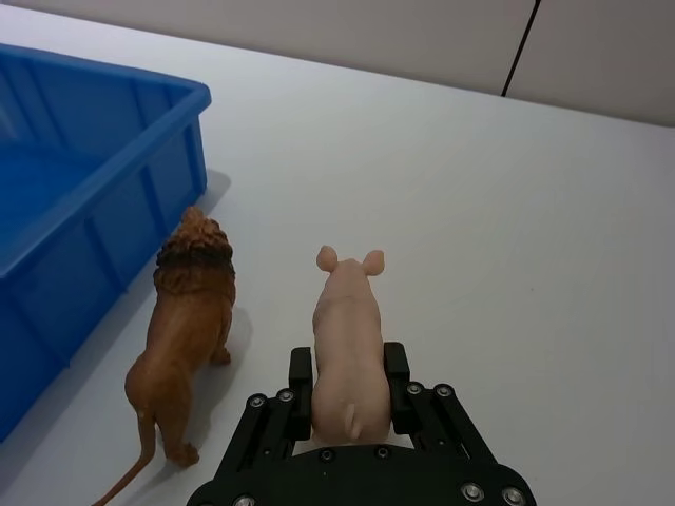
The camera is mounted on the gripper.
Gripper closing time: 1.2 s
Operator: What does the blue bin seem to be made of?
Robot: Plastic
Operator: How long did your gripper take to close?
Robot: 1.2 seconds
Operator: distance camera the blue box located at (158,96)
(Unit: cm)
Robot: 26.4
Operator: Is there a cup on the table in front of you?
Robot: No, there is no cup in view.
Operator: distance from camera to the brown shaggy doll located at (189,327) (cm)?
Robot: 16.1
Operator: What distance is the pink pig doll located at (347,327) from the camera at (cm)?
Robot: 16.3
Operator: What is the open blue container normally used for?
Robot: It is normally used for storing or carrying items.
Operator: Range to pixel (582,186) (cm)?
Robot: 35.1
